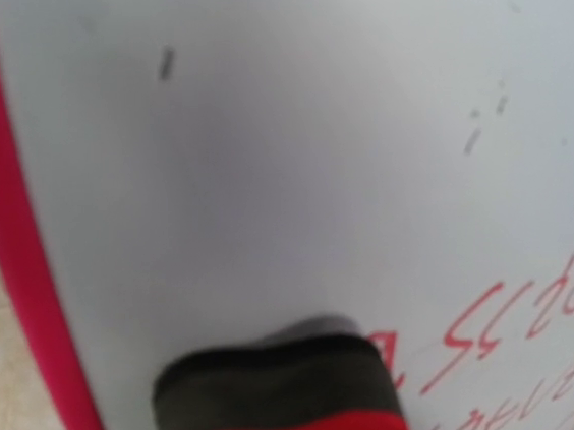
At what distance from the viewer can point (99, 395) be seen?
7.4 cm

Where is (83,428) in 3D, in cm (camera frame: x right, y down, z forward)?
(-3.3, 3.4, 7.6)

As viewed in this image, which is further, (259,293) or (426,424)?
(426,424)

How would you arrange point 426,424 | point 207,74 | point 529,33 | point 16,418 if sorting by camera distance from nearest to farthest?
point 207,74 → point 529,33 → point 426,424 → point 16,418

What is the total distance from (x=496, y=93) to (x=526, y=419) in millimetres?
153

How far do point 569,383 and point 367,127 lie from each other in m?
0.167

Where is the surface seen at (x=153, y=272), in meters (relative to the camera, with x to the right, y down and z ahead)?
(-0.018, 0.008, 0.066)

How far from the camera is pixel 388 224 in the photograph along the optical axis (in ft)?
0.273

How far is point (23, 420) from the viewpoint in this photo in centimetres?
22.1

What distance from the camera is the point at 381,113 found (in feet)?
0.231

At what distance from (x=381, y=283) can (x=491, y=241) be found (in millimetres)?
27

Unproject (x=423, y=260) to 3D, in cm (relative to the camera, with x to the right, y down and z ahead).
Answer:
(2.5, 0.8, 9.3)

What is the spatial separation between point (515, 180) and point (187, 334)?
6.5 centimetres

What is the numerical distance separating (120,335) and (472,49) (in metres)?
0.065

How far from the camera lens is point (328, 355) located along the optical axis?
0.077 m

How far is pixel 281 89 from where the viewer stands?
6.1cm

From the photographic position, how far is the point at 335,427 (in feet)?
0.226

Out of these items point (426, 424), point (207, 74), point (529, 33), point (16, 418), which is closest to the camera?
point (207, 74)

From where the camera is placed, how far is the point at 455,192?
0.285 ft

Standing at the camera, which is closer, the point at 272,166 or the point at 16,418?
the point at 272,166

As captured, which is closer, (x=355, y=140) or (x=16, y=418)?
(x=355, y=140)

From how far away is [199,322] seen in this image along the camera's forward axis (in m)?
0.076

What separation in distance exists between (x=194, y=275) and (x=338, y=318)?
0.102ft
